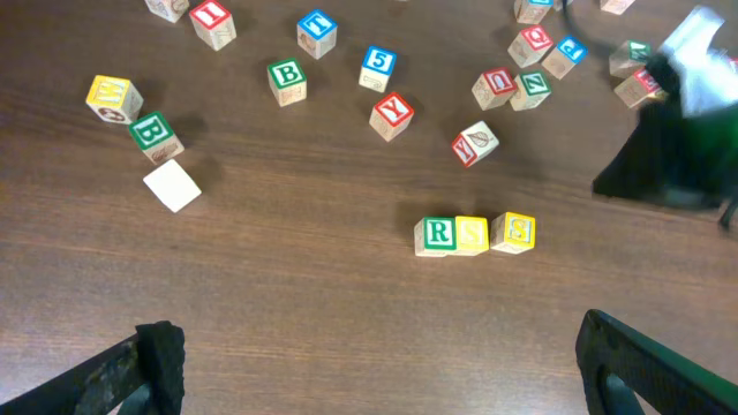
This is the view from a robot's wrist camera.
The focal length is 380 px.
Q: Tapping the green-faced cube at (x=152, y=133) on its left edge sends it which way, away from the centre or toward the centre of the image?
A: Toward the centre
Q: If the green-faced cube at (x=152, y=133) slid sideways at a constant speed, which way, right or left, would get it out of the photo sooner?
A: Left
